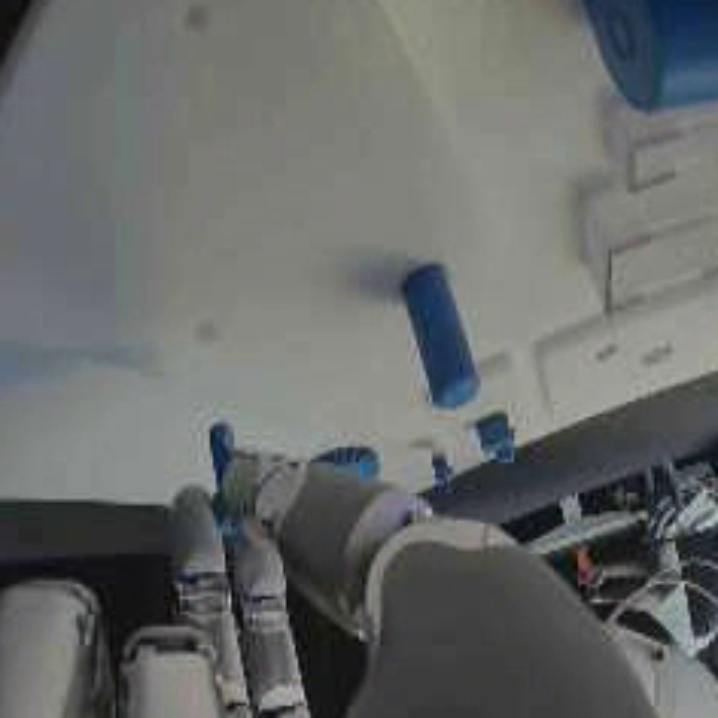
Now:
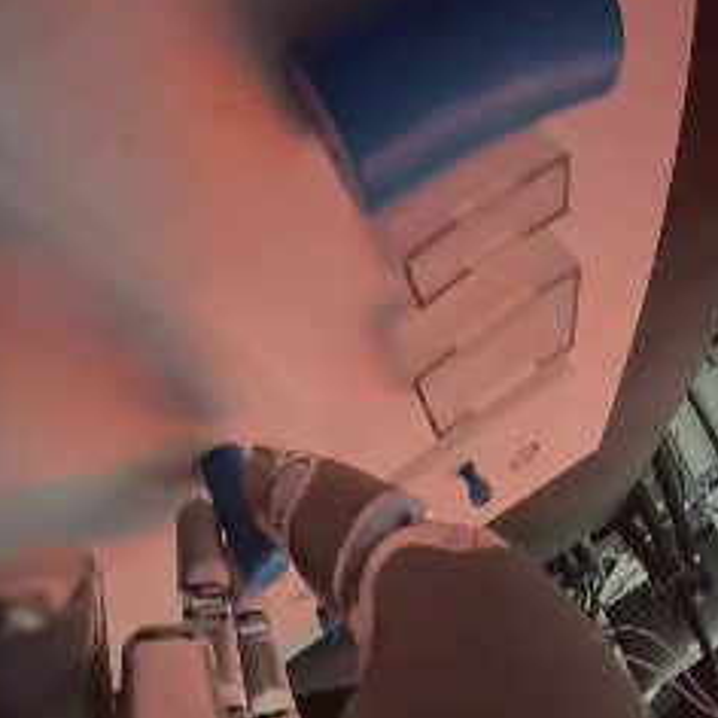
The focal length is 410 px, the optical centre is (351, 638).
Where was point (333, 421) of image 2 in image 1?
[518, 270]
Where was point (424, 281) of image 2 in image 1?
[642, 170]
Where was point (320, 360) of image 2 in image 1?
[529, 210]
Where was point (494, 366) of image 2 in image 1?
[670, 264]
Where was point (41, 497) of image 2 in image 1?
[243, 272]
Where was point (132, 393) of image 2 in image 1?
[367, 188]
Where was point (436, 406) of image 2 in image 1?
[617, 279]
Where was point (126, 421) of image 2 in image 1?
[352, 214]
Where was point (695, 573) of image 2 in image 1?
out of view
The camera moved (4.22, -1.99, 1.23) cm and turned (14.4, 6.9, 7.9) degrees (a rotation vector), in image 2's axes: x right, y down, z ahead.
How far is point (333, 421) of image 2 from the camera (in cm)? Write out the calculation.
Match in image 1: (518, 270)
Lens distortion: too large to triangulate
Depth ≈ 15.3 cm
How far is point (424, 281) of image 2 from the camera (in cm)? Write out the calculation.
Match in image 1: (642, 170)
Lens distortion: too large to triangulate
Depth ≈ 10.0 cm
